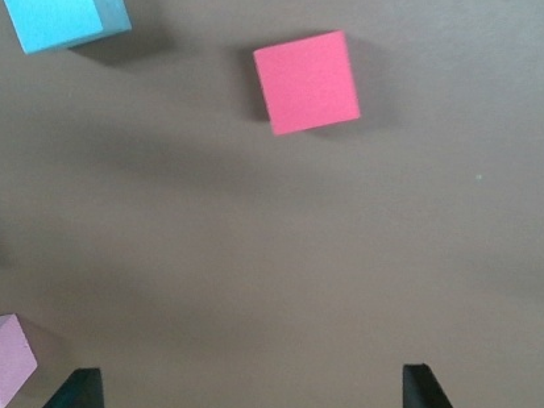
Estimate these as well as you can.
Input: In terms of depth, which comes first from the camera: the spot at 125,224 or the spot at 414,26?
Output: the spot at 414,26
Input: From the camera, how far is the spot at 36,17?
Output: 0.34m
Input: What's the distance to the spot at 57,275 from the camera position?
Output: 0.47m
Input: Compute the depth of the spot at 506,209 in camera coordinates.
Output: 0.41m
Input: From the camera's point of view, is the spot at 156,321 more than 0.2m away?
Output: yes
